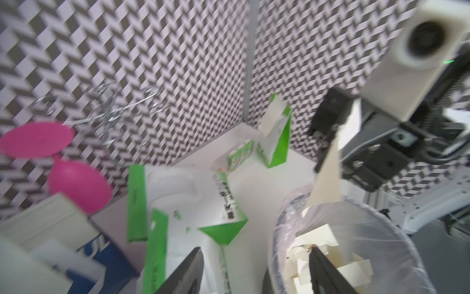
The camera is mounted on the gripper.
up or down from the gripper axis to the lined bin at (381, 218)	down
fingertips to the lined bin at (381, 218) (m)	0.314
